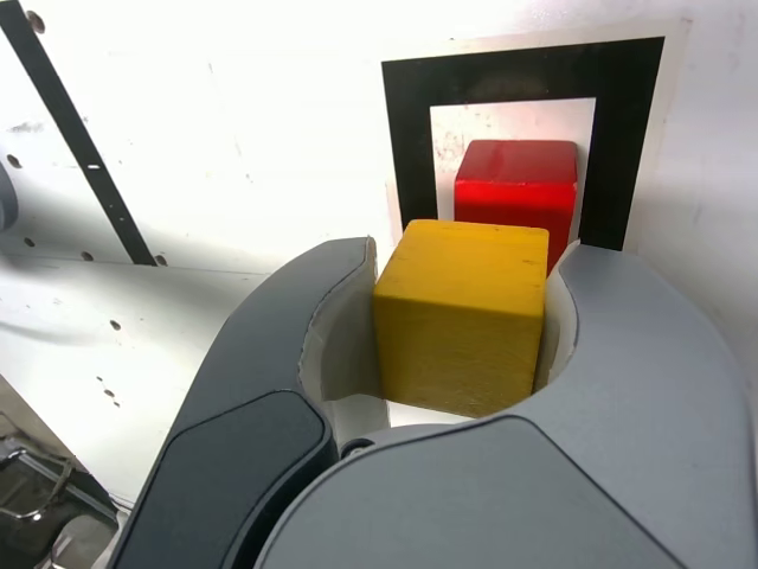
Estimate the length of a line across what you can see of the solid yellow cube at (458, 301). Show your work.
Actual size: about 5.1 cm
Edges: (449, 412), (465, 223)
Size in pixels = sqrt((465 - 449)^2 + (412 - 223)^2) = 190 px
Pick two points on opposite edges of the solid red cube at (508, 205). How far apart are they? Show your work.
Actual size: about 3.8 cm
Edges: (455, 204), (574, 207)
Size in pixels = sqrt((574 - 455)^2 + (207 - 204)^2) = 119 px
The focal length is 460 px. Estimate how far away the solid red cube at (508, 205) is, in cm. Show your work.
Depth = focal length * actual size / size in pixels = 460 * 3.8 / 119 = 14.7 cm
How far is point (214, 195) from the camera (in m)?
0.248
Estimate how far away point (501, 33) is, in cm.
16.3
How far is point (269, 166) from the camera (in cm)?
22.6
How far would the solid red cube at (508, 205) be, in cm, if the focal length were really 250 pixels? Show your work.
Depth = focal length * actual size / size in pixels = 250 * 3.8 / 119 = 8.0 cm
